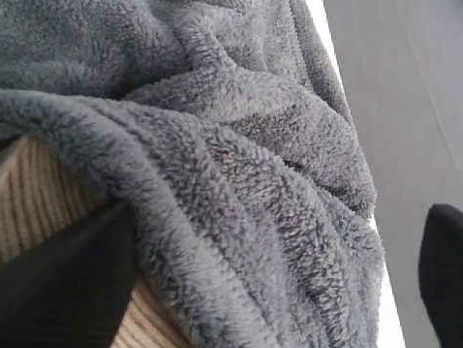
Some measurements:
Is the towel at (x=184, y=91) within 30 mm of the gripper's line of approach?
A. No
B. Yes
A
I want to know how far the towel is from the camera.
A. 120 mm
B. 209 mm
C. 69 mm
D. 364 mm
B
